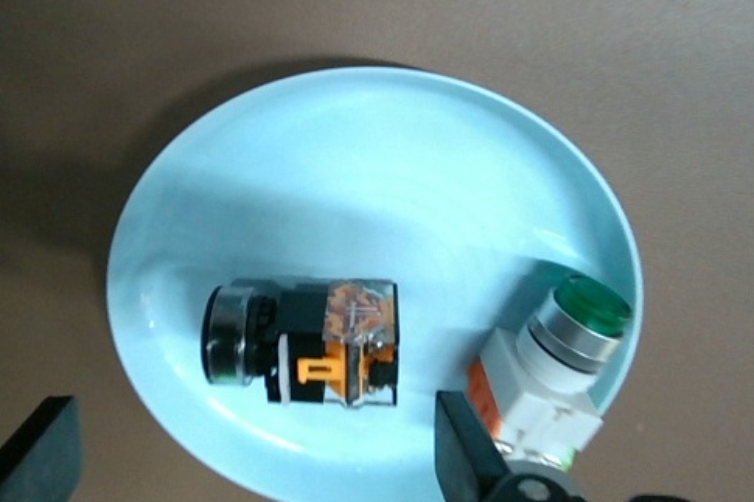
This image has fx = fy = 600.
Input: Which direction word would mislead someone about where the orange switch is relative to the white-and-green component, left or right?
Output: right
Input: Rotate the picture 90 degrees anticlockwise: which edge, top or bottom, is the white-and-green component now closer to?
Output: top
